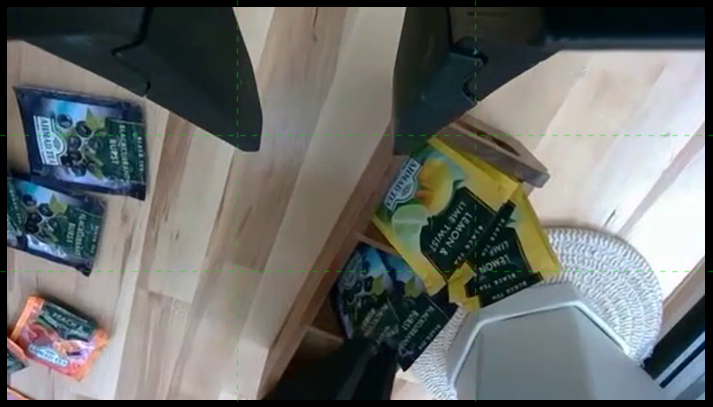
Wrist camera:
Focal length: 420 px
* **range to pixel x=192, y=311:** 33.2 cm.
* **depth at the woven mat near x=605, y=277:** 30.3 cm.
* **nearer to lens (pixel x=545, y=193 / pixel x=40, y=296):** Pixel x=545, y=193.
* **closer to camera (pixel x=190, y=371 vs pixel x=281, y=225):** Pixel x=281, y=225.
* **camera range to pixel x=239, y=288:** 32.1 cm.
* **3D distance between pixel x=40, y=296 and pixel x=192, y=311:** 11.9 cm.
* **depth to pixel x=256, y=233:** 29.8 cm.
